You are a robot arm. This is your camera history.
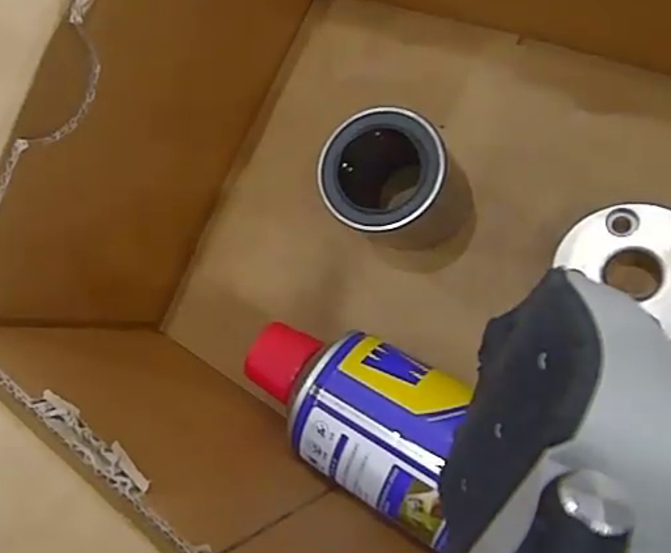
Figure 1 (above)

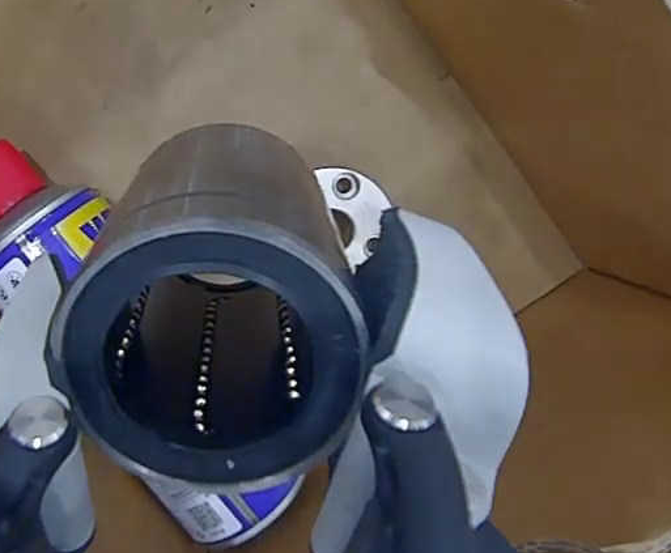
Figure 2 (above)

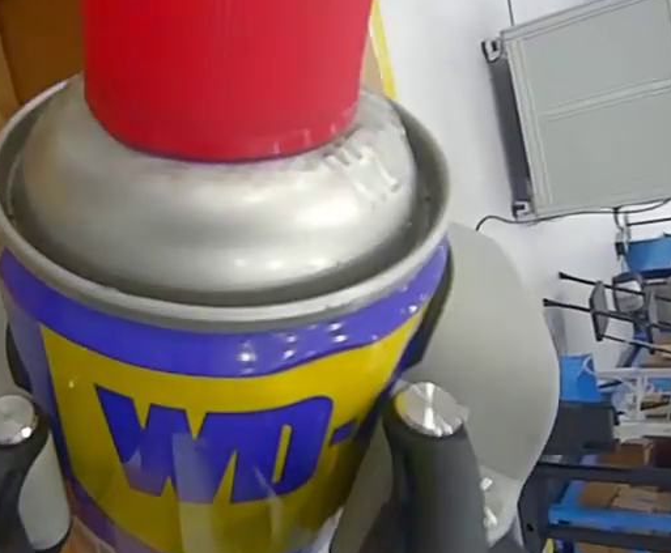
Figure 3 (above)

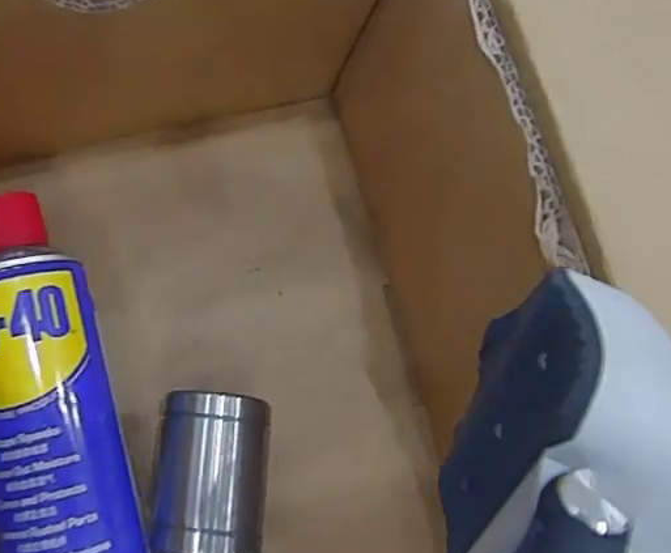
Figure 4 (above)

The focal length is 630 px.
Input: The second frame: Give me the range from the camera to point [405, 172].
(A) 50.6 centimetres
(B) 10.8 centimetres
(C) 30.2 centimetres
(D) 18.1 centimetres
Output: C
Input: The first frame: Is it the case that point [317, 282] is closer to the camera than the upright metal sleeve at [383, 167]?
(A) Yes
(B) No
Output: B
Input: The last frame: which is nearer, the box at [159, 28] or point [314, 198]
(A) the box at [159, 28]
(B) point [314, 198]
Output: A
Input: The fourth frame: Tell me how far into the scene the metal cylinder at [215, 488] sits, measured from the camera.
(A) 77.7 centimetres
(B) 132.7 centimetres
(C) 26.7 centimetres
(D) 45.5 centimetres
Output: C
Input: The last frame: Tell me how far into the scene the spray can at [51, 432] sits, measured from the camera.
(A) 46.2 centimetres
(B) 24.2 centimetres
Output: B
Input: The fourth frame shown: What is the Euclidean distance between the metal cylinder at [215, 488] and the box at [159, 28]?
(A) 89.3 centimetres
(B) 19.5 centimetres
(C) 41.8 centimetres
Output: B
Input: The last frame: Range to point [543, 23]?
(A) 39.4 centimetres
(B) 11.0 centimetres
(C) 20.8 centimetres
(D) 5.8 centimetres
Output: C
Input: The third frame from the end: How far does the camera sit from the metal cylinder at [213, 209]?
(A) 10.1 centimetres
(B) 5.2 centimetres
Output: A
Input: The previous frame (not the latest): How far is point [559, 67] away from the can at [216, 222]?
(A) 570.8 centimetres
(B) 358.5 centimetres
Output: B
